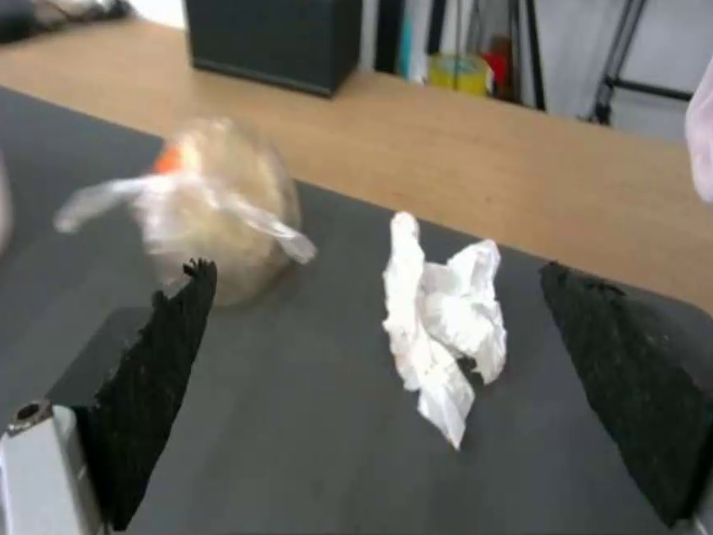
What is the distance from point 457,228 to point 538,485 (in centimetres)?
17.2

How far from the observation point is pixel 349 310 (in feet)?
0.830

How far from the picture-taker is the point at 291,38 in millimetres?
469

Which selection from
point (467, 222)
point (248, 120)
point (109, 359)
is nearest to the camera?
point (109, 359)

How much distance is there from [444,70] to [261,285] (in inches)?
27.57

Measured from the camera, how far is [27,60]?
1.692 ft

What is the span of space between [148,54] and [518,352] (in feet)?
1.868

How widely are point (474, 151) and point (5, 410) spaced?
405 mm

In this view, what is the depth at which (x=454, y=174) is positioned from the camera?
390 millimetres

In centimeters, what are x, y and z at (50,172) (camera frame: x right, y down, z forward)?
(-25.5, -5.9, 32.7)

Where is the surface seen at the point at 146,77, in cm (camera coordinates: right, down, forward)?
(-26.5, -18.0, 50.0)

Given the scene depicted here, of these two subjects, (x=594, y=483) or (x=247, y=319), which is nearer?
(x=594, y=483)

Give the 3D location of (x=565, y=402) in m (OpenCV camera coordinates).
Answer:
(0.116, 0.056, 0.222)

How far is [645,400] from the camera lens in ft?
0.281

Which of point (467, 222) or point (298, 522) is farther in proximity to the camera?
point (467, 222)

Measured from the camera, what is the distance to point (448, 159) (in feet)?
1.344

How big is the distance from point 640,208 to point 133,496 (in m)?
0.435

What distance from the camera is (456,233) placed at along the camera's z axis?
0.318 metres

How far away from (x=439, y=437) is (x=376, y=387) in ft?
0.126

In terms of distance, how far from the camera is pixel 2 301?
23.5 cm

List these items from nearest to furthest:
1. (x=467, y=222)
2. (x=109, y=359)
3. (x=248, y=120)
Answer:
(x=109, y=359) → (x=467, y=222) → (x=248, y=120)

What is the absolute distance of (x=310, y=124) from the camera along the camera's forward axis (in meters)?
0.439

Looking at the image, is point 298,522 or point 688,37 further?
point 688,37
